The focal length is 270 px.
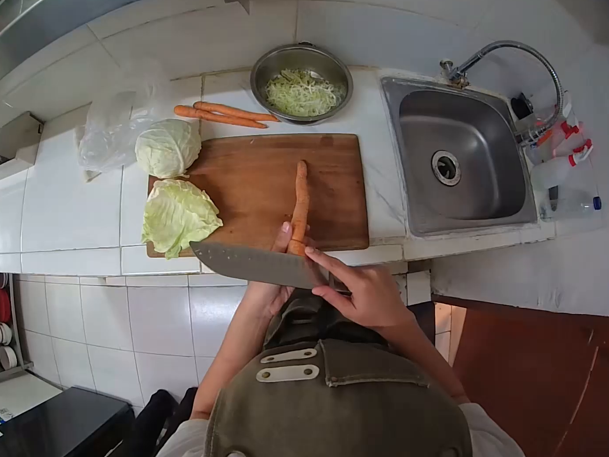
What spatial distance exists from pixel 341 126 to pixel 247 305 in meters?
0.40

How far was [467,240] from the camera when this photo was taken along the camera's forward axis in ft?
1.73

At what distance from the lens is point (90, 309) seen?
1220mm

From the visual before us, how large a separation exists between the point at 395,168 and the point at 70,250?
76.2 cm

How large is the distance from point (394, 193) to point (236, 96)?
39.2 centimetres

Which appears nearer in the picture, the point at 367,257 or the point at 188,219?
the point at 188,219

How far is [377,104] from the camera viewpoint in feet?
1.81

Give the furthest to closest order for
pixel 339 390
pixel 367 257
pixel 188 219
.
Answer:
pixel 367 257 → pixel 188 219 → pixel 339 390

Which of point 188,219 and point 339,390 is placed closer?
point 339,390

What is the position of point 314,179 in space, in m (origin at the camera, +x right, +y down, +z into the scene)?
(0.020, -0.089, 0.488)

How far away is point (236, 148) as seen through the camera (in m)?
0.48

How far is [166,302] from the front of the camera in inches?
51.30

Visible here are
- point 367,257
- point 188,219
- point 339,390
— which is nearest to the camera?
point 339,390

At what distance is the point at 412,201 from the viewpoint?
0.52m

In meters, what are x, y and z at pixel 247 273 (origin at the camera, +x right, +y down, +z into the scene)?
(-0.065, 0.051, 0.300)

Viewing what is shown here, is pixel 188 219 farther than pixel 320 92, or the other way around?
pixel 320 92

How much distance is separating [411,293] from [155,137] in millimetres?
1465

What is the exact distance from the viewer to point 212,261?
0.28 m

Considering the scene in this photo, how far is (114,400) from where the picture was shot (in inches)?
45.08

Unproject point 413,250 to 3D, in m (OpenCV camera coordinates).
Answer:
(0.221, 0.043, 0.514)

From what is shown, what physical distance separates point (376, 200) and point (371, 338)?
25.8 centimetres

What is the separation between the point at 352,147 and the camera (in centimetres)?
50.2

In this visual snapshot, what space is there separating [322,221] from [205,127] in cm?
30.6
